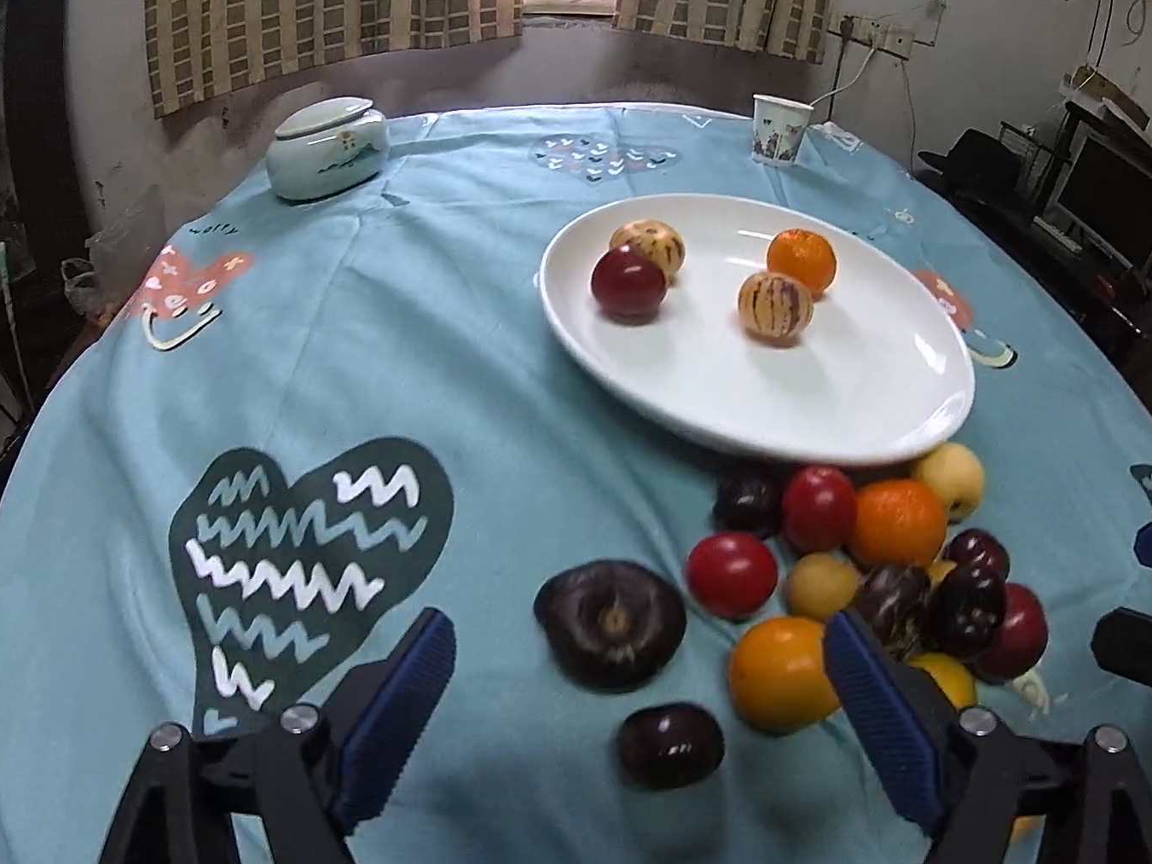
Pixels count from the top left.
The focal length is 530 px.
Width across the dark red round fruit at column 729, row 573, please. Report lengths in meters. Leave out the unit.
0.03
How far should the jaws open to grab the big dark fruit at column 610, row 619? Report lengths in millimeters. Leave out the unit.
46
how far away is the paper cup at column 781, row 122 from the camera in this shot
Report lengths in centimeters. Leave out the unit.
49
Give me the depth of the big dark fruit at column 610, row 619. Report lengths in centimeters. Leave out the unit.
16
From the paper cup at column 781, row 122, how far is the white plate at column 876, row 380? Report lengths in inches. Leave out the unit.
16
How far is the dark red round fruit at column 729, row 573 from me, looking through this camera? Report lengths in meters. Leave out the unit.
0.17
